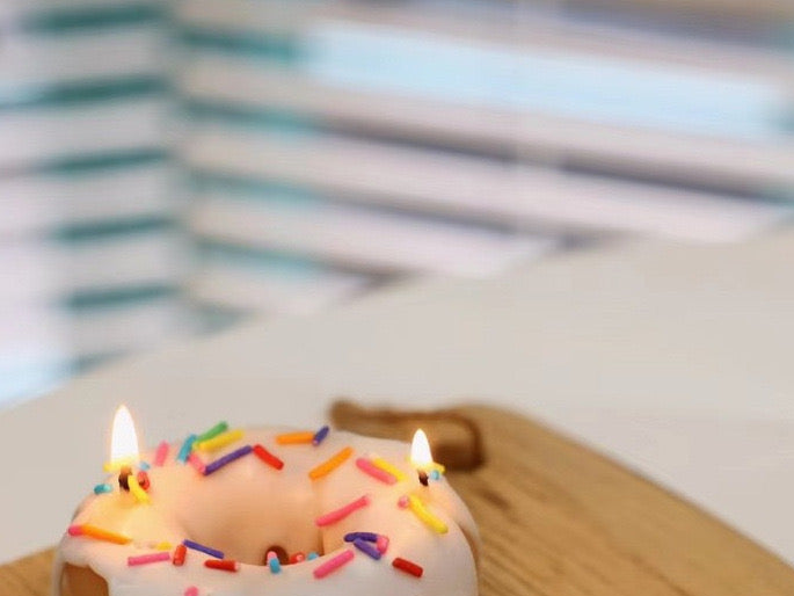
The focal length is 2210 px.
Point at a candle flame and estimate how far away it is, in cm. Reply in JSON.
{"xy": [123, 438], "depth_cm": 48.4}
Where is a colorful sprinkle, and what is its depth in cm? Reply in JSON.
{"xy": [97, 533], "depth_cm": 46.3}
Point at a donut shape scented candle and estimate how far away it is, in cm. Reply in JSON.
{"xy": [268, 582], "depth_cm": 45.1}
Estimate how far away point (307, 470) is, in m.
0.496
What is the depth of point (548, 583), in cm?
51.4
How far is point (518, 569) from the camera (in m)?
0.520
